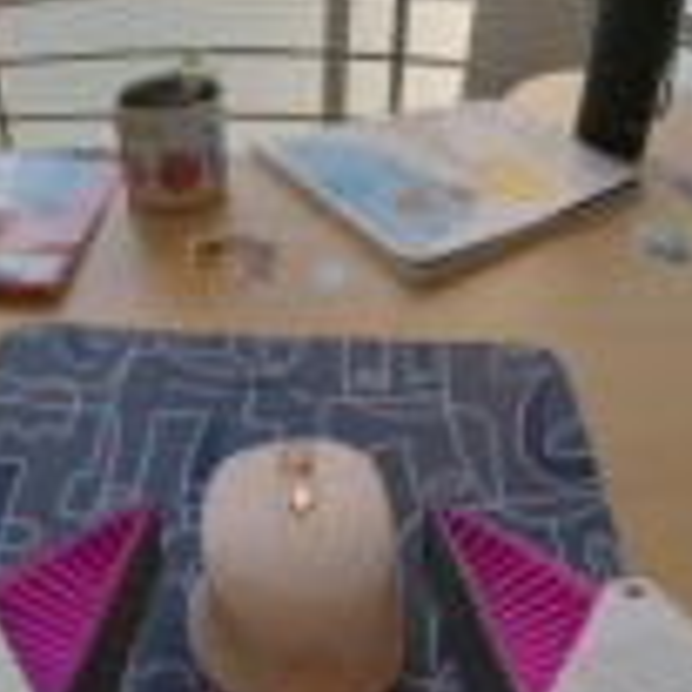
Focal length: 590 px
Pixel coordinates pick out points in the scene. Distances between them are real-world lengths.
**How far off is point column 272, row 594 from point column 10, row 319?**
Close to 9.6 in.

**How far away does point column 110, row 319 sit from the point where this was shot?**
It's about 12.1 in away.

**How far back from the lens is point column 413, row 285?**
13.7 in from the camera.

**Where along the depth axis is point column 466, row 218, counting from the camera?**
Around 15.3 in.

